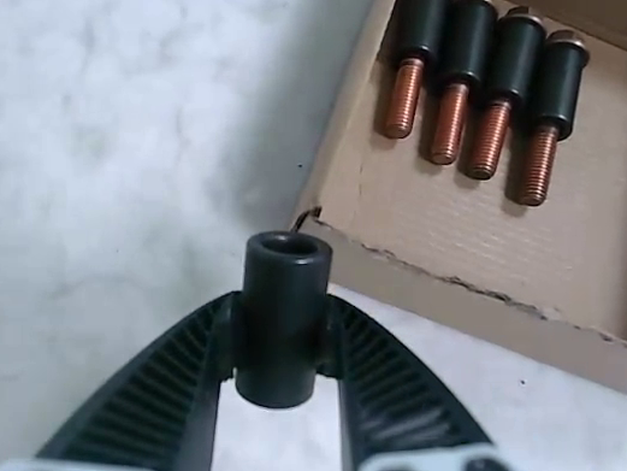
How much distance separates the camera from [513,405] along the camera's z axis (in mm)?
181

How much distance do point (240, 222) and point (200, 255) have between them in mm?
18

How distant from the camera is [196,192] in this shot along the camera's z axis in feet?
0.61

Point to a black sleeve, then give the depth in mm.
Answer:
[277, 361], 123 mm

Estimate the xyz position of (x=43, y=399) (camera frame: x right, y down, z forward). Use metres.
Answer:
(-0.078, 0.047, 0.157)

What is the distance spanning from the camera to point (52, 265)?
6.66 inches

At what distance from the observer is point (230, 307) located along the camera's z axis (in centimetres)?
12.4

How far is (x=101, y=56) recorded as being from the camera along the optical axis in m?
0.20

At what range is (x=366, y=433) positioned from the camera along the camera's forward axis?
0.08 m

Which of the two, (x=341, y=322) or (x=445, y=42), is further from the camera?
(x=445, y=42)

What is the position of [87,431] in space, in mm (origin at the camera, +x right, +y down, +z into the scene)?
(-35, 30, 84)

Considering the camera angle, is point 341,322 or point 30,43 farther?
point 30,43

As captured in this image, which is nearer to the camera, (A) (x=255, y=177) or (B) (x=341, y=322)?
(B) (x=341, y=322)

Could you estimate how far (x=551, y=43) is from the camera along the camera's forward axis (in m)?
0.21

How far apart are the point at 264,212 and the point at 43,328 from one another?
0.251ft

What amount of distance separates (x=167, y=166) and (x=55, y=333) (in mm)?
64

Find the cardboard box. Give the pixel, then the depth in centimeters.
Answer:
[454, 288], 14.7 centimeters

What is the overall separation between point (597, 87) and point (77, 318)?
0.22 meters

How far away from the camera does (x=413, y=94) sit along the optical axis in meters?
0.20
